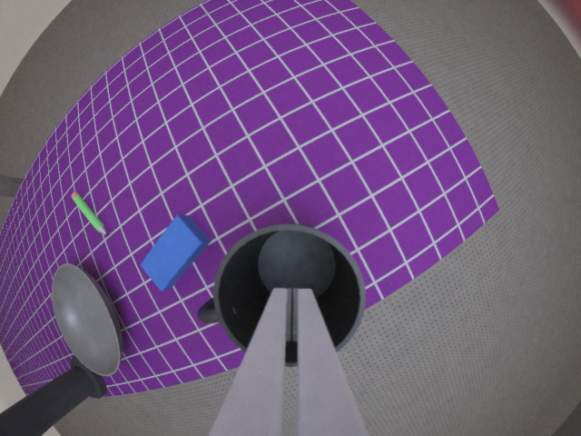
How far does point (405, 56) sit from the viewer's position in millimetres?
229

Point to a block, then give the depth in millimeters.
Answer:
(174, 252), 215 millimeters

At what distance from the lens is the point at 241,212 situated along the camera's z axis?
0.779ft

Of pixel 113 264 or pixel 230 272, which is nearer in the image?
pixel 230 272

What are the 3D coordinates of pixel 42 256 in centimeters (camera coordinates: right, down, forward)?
(-48.5, 7.5, 26.5)

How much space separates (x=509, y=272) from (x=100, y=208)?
60.10 inches

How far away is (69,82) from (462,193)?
7.805 feet

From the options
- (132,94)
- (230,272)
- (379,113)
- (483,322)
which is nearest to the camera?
(230,272)

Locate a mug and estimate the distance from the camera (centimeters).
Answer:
[285,271], 22.9 centimeters

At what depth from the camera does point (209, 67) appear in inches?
9.67

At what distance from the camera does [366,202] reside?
0.229 m

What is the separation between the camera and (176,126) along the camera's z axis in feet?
0.806

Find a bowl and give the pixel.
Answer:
[86,320]

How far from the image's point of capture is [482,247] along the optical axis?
81.9 cm

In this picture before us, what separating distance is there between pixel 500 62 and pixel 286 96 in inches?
67.51

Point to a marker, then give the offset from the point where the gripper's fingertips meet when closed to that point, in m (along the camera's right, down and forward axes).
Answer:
(89,213), offset (-0.282, -0.041, 0.135)

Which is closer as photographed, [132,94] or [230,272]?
[230,272]

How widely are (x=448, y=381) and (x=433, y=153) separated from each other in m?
1.272

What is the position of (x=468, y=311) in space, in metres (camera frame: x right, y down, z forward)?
(0.843, 0.440, 0.815)

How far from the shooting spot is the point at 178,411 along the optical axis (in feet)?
2.948

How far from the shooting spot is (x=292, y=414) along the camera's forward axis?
0.858m
